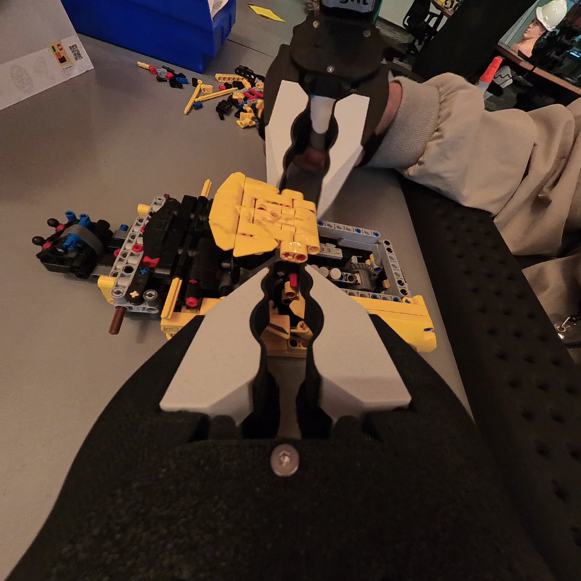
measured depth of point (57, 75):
260 mm
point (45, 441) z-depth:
118 mm
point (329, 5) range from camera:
183 mm
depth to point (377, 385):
69 mm
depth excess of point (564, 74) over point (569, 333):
2213 mm
